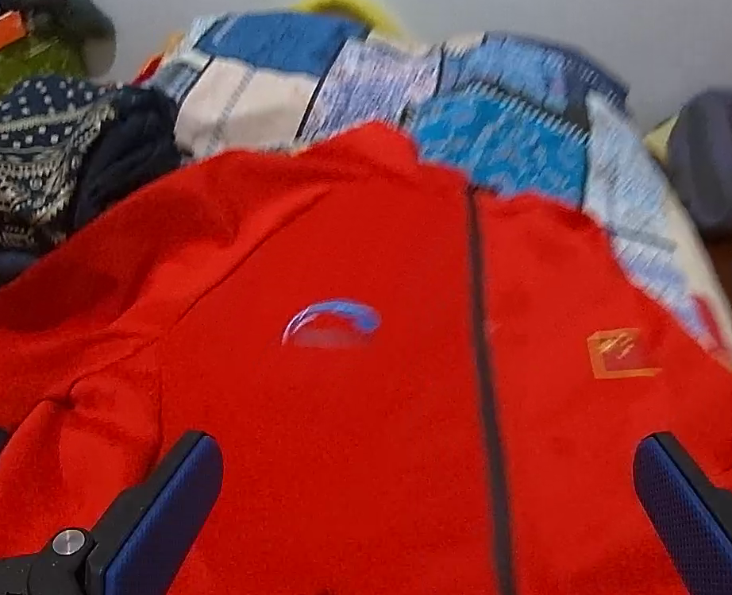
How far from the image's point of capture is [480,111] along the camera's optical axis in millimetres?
536

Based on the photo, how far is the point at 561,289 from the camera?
34.7 cm

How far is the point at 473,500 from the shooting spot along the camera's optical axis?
22.6 centimetres

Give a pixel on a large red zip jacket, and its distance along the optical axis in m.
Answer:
(406, 378), 0.285 m

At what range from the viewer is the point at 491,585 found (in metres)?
0.190

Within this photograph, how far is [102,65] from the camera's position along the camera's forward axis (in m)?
1.553

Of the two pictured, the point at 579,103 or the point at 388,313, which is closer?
the point at 388,313

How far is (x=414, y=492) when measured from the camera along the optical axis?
22.8cm

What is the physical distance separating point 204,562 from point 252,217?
26.7cm

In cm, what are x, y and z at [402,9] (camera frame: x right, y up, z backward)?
(9.1, 88.3, -130.8)

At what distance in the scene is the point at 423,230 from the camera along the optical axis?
0.379m

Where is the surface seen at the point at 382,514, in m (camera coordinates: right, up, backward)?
(0.006, -0.104, -0.219)

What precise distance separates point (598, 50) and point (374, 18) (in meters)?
0.711

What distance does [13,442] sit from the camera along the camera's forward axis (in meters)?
0.231

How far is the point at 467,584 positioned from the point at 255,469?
118mm

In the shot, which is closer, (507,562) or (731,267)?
(507,562)

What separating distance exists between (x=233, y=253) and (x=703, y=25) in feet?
5.225

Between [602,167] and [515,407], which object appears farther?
[602,167]
